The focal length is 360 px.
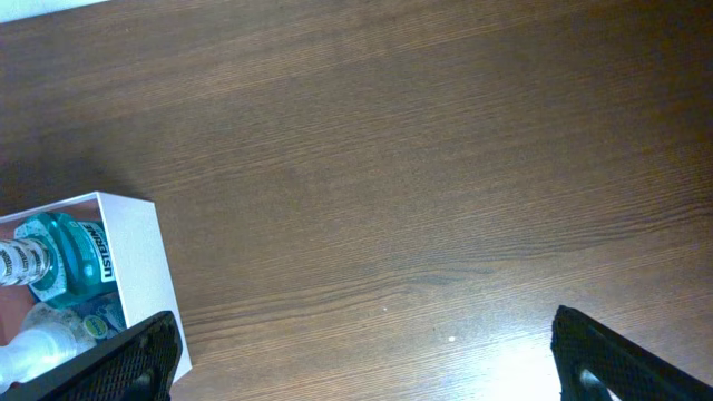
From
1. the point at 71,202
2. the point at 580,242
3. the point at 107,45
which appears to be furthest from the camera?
the point at 107,45

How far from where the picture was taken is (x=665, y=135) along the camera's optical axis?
1.384 ft

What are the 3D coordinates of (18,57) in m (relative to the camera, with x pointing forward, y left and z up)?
(0.431, 0.402, 0.170)

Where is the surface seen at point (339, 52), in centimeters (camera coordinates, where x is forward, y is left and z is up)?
(43.3, 1.7, 17.5)

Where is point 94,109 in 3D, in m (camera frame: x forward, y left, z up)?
(0.423, 0.306, 0.106)

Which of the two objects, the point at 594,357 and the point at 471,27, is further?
the point at 471,27

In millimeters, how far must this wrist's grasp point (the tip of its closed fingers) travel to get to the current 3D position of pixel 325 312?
316

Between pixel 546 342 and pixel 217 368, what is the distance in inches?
15.18

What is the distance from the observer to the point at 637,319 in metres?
0.397

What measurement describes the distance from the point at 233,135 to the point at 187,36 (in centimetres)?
13.8

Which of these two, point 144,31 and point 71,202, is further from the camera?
point 144,31

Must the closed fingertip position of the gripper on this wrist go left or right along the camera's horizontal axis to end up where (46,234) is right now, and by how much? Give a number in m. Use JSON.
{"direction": "left", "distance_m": 0.242}

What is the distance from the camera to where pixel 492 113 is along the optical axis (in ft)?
1.392

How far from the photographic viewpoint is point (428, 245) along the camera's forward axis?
0.405m

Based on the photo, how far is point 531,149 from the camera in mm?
419

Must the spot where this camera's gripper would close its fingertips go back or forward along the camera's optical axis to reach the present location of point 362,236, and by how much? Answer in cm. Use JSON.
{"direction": "forward", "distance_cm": 31.1}

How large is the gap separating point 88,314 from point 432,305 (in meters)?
0.329

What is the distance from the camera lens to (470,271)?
402mm

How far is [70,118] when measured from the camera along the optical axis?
42.2 cm

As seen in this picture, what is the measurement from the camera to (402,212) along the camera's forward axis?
40.9 cm

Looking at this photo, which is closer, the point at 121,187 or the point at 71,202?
the point at 71,202

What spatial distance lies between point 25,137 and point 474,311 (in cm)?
55.3

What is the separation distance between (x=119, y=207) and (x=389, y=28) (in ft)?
1.167

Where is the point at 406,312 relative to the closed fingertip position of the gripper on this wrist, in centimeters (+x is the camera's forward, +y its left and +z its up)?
(30.2, -5.8, -9.0)

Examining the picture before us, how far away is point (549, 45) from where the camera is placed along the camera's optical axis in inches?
17.15

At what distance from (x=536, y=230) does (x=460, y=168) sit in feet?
0.360

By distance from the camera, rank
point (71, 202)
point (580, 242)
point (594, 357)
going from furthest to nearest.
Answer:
point (580, 242), point (71, 202), point (594, 357)
